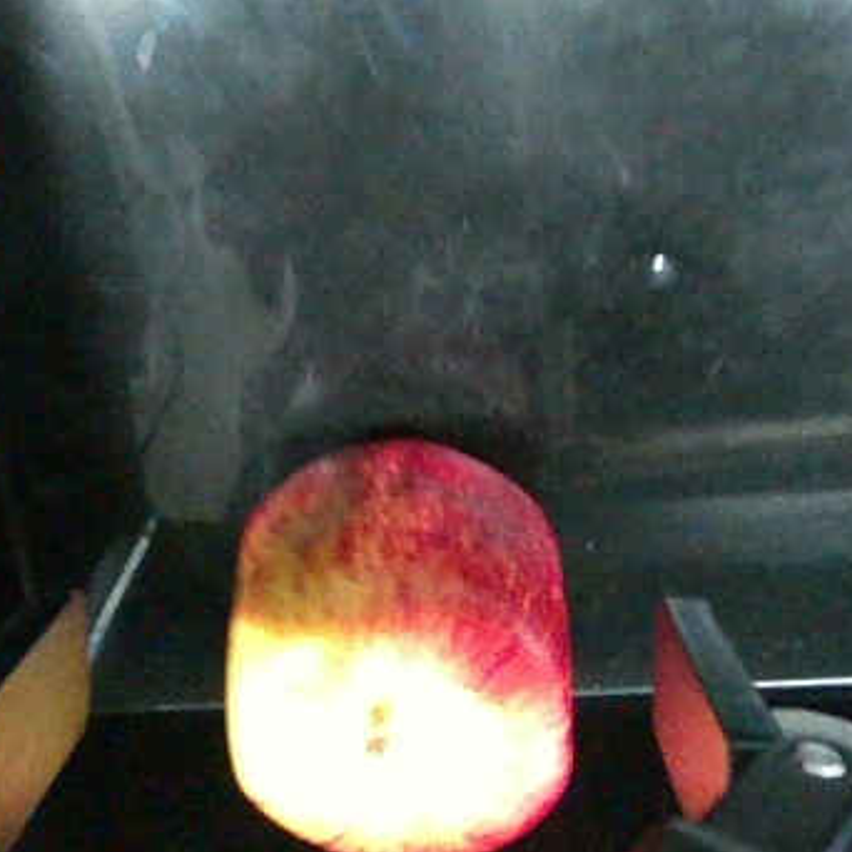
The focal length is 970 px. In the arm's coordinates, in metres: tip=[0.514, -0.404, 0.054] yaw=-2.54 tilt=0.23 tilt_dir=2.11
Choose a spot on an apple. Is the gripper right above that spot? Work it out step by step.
Apple: pixel (399, 673)
Spot straight below the gripper: (370, 649)
Error right in the picture ≈ 0.006 m
Error up in the picture ≈ 0.003 m
Picture right, in the arm's axes = (cos(yaw), sin(yaw)) = (cos(-2.54), sin(-2.54)) = (-0.824, -0.566)
Picture up, in the arm's axes = (-sin(yaw), cos(yaw)) = (0.566, -0.824)
Move = error right · picture right + error up · picture up = 0.006 · (-0.824, -0.566) + 0.003 · (0.566, -0.824) = (-0.003, -0.006) m
Target = tip + move = (0.514, -0.404) + (-0.003, -0.006) = (0.511, -0.410) m
Length of the move = √((-0.003)² + (-0.006)²) = 0.007 m
Lined up (within 0.02 m)? 0.007 < 0.02, so yes
